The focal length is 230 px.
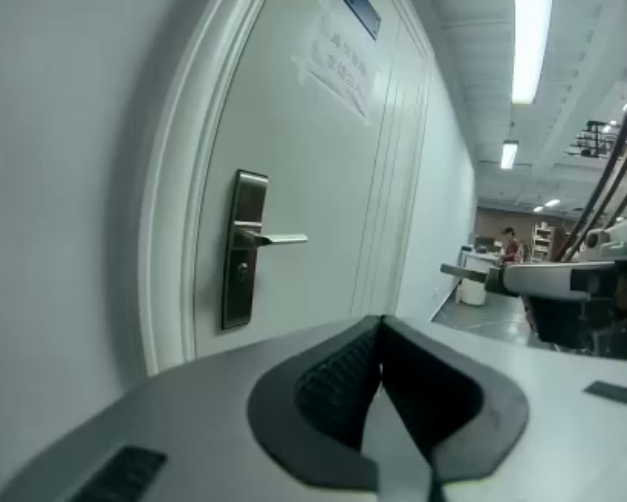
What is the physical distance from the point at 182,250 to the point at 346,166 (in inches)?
19.75

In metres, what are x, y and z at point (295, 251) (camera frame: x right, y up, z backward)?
(-0.046, -0.002, -0.623)

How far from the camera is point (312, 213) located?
63.2cm

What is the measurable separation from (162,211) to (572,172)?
4.948 meters

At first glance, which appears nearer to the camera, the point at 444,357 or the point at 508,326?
the point at 444,357

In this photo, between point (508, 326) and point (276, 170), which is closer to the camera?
point (276, 170)

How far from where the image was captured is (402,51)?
2.404ft

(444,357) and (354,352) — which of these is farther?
(354,352)

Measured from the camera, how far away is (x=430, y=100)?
1.096m

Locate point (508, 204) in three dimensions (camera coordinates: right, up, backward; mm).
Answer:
(3450, 720, -3125)

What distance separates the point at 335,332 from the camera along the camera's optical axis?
96mm

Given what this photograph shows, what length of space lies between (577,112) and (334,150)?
8.107 feet

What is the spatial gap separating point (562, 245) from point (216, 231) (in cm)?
304.5

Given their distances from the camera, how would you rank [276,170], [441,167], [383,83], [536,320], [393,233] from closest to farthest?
[536,320] → [276,170] → [383,83] → [393,233] → [441,167]

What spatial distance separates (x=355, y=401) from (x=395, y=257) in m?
1.089

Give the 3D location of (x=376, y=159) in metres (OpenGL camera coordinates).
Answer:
(0.231, 0.341, -0.796)

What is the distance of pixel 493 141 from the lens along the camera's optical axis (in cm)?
256.4

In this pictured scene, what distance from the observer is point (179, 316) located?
17.17 inches

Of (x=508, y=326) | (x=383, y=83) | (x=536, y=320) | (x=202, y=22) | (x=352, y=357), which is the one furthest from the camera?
(x=508, y=326)

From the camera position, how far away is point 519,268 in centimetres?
15.4

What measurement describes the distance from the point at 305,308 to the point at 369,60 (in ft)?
2.767

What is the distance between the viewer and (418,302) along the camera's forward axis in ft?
5.482

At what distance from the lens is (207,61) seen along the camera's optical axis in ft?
1.047
